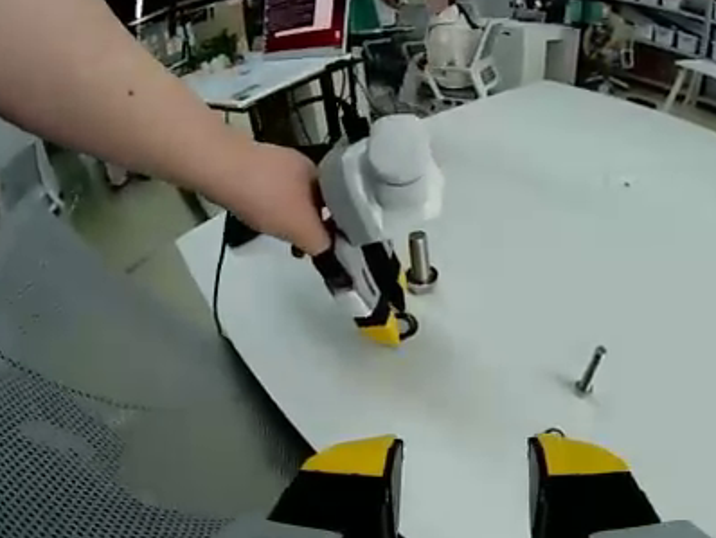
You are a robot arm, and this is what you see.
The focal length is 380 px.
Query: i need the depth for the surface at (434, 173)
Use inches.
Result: 9.3 in
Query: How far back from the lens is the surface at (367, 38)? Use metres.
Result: 1.831 m
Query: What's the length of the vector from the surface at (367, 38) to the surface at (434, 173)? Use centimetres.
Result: 199.9 cm
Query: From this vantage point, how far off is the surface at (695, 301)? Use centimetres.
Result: 29.7 cm
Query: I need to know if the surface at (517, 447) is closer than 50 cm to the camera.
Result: yes
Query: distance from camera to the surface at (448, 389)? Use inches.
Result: 12.0 in
